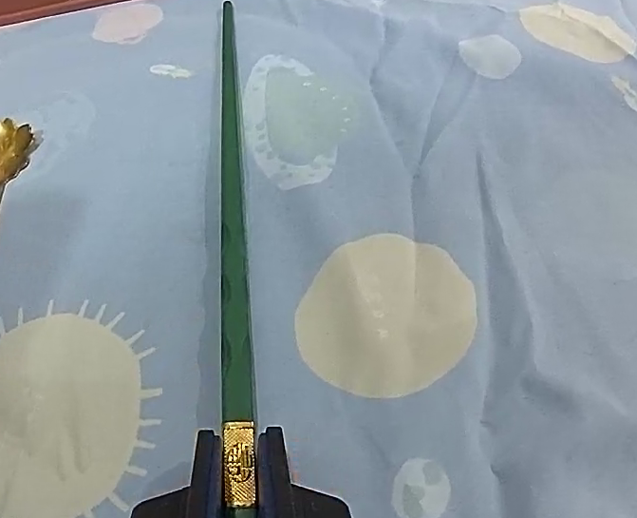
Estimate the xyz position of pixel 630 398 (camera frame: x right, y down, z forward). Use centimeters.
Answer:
(7.7, 3.2, 12.7)

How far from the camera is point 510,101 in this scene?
195 millimetres

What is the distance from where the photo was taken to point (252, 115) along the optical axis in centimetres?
20.1

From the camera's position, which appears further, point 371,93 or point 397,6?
point 397,6

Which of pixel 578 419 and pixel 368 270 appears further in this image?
pixel 368 270

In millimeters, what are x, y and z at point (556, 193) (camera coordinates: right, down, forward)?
(73, -21, 168)

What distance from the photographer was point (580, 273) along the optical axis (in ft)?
0.493

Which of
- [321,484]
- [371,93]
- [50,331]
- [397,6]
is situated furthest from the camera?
[397,6]

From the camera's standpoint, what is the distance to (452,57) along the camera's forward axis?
8.34 inches

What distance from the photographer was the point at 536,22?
0.737 ft

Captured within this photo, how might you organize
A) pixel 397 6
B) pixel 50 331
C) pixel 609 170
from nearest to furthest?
pixel 50 331, pixel 609 170, pixel 397 6

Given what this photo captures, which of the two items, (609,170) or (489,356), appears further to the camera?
(609,170)

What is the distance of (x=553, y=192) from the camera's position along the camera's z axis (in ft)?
0.553

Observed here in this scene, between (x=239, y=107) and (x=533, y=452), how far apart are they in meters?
0.147

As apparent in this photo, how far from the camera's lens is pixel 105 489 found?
123 millimetres

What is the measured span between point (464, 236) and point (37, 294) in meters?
0.124

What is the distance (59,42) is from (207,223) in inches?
6.17

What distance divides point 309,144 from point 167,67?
79 millimetres

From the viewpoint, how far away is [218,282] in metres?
0.158

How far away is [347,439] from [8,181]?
15.3cm

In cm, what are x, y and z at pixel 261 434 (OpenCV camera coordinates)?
(-1.1, 3.6, 11.8)

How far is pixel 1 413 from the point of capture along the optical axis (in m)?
0.135

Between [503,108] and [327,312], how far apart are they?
100 millimetres
